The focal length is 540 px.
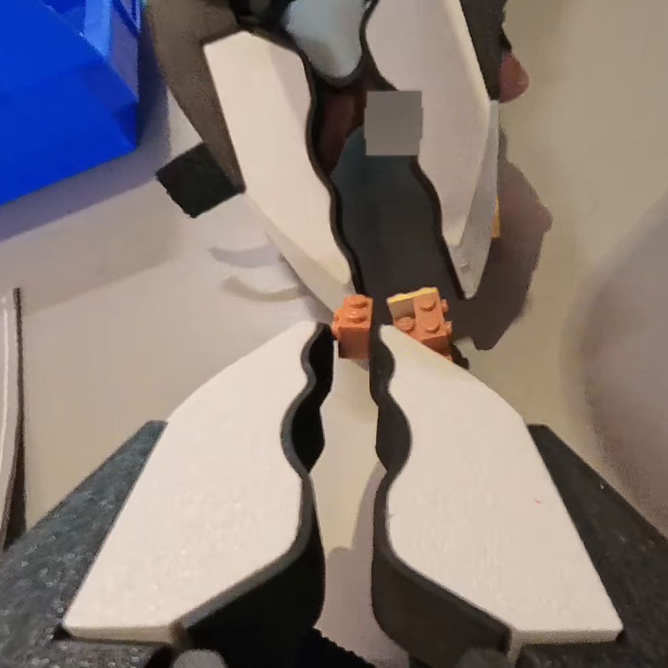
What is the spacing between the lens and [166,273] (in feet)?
0.845

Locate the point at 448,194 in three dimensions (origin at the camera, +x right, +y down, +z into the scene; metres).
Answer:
(0.033, -0.039, 0.160)

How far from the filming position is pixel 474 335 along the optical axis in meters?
0.193

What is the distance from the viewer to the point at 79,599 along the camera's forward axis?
0.063 meters

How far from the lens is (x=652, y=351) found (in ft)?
0.561

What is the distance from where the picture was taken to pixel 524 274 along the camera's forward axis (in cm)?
20.0

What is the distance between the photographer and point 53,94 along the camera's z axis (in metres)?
0.278

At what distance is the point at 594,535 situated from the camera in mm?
71

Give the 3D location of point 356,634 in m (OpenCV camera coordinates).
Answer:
(0.007, 0.090, 0.153)

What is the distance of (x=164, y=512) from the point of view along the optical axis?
7.5 cm

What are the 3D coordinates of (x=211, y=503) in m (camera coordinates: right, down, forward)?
(-0.017, 0.025, 0.077)

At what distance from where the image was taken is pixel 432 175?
16.0 centimetres

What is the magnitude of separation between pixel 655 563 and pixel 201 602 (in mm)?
58
